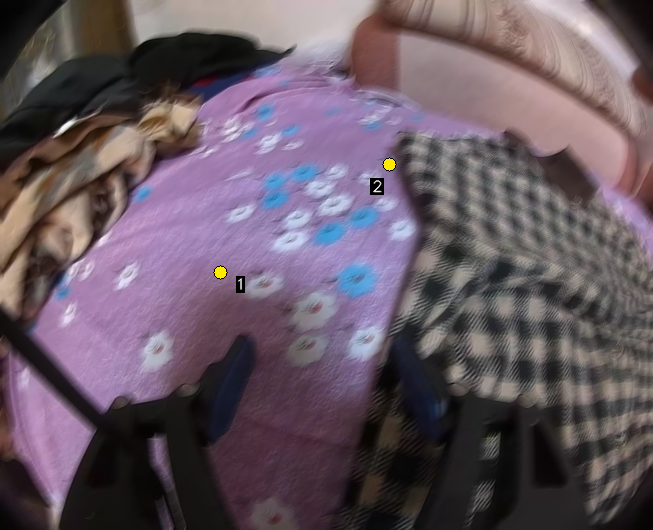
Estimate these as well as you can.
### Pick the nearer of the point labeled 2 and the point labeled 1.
the point labeled 1

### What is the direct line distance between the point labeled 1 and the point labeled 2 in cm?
18.4 centimeters

